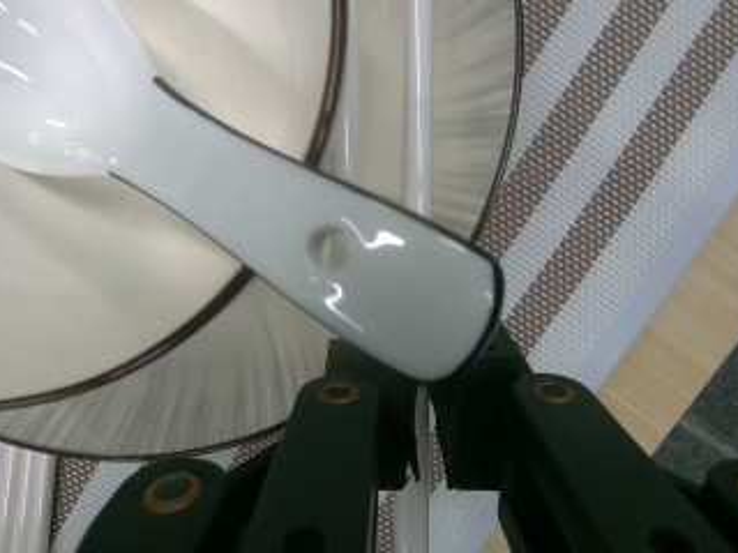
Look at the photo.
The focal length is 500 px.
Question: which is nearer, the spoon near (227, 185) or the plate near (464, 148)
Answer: The spoon

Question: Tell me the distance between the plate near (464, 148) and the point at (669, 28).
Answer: ~7.3 cm

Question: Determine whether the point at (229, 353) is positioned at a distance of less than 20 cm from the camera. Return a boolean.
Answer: True

